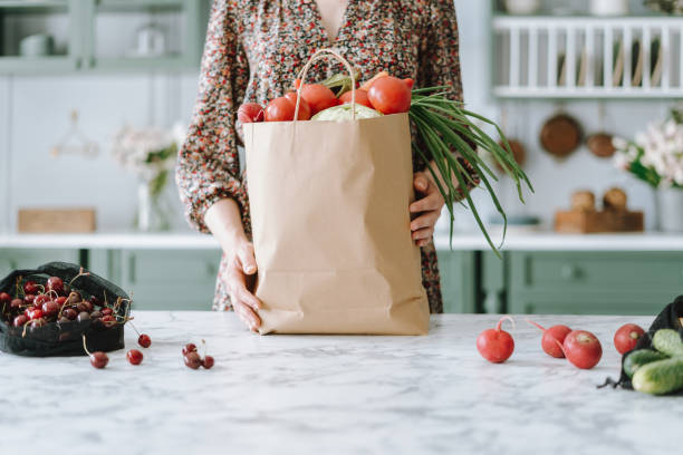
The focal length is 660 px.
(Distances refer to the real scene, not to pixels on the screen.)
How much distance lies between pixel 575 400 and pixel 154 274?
223 centimetres

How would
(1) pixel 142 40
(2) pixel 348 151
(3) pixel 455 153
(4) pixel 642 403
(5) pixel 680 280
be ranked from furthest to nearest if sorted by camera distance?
(1) pixel 142 40 > (5) pixel 680 280 > (3) pixel 455 153 > (2) pixel 348 151 > (4) pixel 642 403

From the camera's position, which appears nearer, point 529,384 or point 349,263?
point 529,384

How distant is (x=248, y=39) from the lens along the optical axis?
1.24 meters

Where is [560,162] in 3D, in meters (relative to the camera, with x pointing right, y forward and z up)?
(1.03, 3.10, 0.31)

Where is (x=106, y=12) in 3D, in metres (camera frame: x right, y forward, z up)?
(-1.09, 3.08, 1.00)

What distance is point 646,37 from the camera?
2.81 meters

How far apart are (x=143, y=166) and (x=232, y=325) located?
205 centimetres

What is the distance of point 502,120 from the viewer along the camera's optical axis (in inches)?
123

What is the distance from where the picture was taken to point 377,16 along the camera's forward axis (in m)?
1.21

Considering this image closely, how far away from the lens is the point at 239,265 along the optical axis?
985 millimetres

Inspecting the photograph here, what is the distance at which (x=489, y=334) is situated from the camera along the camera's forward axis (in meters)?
0.76

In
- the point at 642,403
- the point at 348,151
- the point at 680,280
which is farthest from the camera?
the point at 680,280

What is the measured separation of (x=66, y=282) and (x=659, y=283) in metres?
2.23

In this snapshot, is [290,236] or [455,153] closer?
[290,236]

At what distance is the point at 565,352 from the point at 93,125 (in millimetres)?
2932

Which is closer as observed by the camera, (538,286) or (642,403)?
(642,403)

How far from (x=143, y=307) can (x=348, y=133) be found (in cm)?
203

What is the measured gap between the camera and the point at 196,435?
1.73 feet

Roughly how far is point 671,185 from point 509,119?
2.54 ft

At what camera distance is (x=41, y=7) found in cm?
294

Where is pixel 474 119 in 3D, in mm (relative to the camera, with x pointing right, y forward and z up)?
(577, 2865, 466)

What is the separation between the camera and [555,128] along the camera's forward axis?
3068mm
